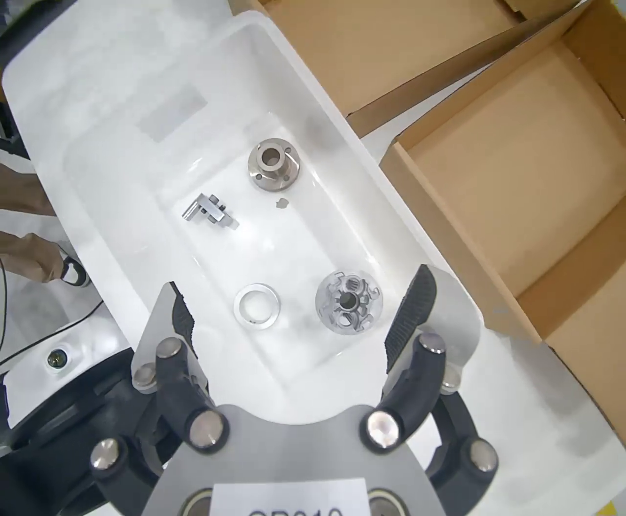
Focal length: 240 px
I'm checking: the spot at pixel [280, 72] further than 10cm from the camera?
yes
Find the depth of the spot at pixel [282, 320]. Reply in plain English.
In camera coordinates, the spot at pixel [282, 320] has a depth of 26.2cm.
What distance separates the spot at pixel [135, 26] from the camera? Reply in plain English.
The spot at pixel [135, 26] has a depth from the camera of 27.0cm.
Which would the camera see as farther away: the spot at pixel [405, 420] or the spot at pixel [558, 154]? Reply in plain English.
Looking at the spot at pixel [405, 420] and the spot at pixel [558, 154], the one further back is the spot at pixel [558, 154].
